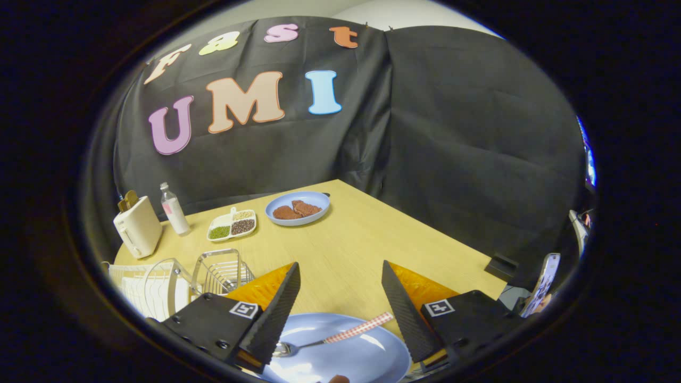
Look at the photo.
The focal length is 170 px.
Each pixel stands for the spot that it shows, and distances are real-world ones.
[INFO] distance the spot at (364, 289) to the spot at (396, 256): 11.8 cm
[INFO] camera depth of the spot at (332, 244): 40.5 cm
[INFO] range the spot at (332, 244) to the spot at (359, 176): 70.6 cm
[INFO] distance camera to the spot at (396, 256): 34.8 cm
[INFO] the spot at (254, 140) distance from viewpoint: 69.4 cm
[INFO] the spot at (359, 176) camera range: 104.2 cm
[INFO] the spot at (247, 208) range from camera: 59.2 cm
